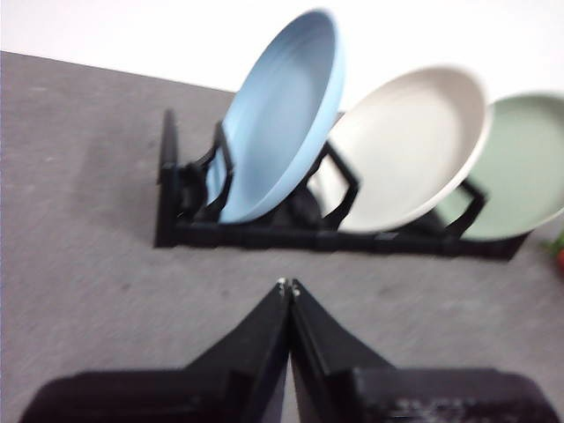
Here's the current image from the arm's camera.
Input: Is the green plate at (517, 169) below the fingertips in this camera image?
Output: No.
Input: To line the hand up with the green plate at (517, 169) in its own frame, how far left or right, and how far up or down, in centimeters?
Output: Right: 26.5 centimeters, then down: 4.5 centimeters.
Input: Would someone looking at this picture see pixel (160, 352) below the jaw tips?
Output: Yes.
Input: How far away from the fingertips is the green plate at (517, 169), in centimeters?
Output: 43.2 centimeters.
